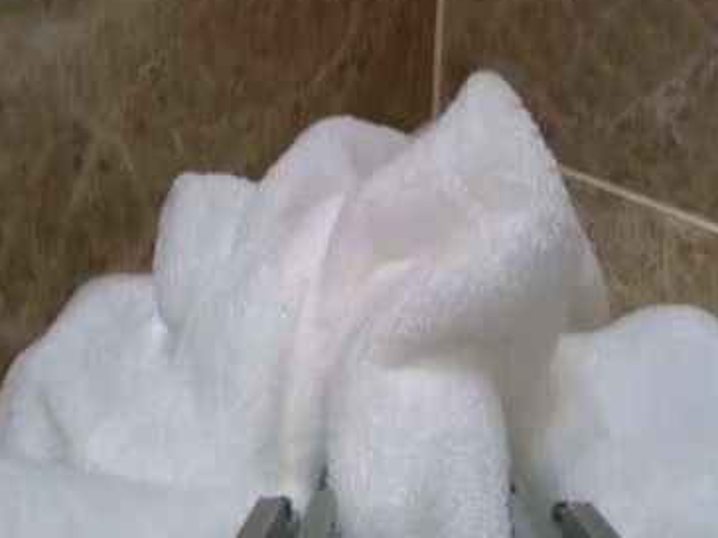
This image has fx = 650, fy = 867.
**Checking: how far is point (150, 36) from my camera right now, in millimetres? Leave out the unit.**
253

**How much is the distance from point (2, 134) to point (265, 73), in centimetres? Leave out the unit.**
12.0

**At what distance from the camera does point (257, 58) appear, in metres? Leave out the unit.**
0.300

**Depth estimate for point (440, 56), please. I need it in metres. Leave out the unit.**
0.426

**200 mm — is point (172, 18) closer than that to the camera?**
no

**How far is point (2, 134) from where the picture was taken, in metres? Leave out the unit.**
0.219

